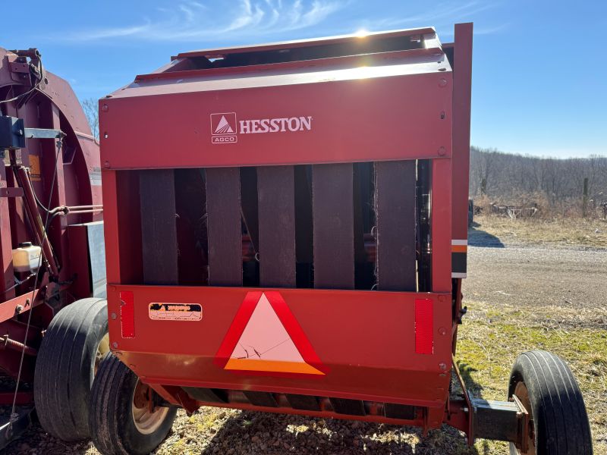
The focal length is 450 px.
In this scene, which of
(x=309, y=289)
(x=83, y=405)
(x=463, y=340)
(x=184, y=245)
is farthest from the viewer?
(x=463, y=340)

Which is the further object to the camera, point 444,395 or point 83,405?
point 83,405

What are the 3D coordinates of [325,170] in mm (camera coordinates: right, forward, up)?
(97, 2043, 258)

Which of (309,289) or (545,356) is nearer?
(309,289)

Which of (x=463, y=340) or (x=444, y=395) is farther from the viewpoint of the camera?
(x=463, y=340)

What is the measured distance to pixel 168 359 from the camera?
228cm

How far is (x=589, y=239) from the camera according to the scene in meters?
12.9

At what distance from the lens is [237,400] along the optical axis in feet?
8.77

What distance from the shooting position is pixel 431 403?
212 centimetres

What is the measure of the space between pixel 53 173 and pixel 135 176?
6.42 feet

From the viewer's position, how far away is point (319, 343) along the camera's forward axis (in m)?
2.07

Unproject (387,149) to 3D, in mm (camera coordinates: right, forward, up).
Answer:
(356, 1928, 333)

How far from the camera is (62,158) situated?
159 inches

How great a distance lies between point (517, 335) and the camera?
533 cm

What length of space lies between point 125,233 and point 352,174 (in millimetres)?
1160

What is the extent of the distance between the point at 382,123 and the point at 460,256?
89cm

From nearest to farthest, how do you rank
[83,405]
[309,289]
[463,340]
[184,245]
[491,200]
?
[309,289], [184,245], [83,405], [463,340], [491,200]

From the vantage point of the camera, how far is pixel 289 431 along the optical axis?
334 cm

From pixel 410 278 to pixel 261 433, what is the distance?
198cm

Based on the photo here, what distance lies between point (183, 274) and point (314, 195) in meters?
0.97

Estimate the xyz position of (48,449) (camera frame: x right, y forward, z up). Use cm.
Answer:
(-184, 327, -160)

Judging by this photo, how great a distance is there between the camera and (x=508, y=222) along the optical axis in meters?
16.8

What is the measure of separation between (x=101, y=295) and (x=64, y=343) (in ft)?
3.78
